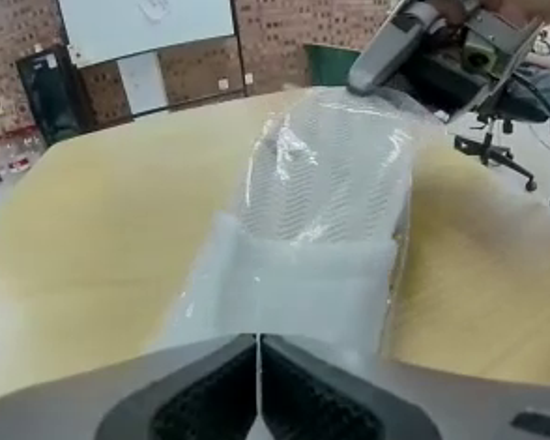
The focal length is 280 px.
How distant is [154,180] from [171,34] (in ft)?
6.27

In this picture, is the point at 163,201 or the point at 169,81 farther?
the point at 169,81

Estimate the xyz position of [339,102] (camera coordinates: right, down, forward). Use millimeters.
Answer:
(52, -93, 212)

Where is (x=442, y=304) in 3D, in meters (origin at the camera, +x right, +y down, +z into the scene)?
(0.104, 0.053, 0.161)

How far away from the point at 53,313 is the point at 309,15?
303.8 cm

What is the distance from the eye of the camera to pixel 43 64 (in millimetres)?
1522

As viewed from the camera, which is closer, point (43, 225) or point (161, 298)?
point (161, 298)

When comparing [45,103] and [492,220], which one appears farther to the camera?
[45,103]

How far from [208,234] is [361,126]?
146 mm

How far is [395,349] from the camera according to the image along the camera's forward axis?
5.66 inches

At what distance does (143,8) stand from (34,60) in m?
0.93

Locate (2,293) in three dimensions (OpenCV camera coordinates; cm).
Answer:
(-23.0, 6.7, 17.9)

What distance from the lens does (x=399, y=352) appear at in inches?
5.58

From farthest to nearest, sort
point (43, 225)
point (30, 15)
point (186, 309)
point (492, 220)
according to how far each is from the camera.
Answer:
point (30, 15) > point (43, 225) > point (492, 220) > point (186, 309)

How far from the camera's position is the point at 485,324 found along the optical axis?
0.14 metres

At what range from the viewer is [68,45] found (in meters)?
1.36

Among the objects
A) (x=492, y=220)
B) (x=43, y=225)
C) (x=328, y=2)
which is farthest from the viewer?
(x=328, y=2)

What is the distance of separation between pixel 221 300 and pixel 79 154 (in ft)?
1.36

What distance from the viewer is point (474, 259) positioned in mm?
185

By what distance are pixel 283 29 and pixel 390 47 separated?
274.1 centimetres

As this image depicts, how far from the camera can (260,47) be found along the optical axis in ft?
7.87

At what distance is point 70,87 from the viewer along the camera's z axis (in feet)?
5.58

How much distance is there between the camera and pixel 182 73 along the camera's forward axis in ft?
7.56
